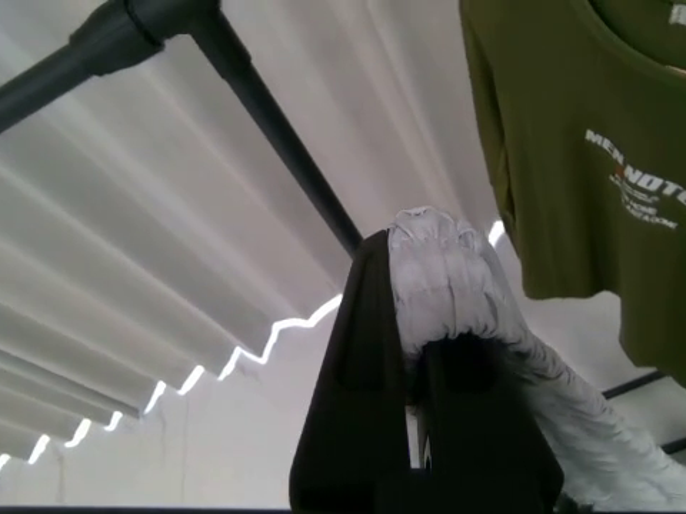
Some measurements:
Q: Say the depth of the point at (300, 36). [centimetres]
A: 92.3 centimetres
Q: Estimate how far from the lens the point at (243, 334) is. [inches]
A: 60.3 inches
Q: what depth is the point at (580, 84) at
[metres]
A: 0.402 metres
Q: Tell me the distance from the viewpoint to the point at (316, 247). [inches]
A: 53.0 inches
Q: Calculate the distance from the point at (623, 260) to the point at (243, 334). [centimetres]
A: 120.8 centimetres
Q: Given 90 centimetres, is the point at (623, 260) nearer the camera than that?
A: yep
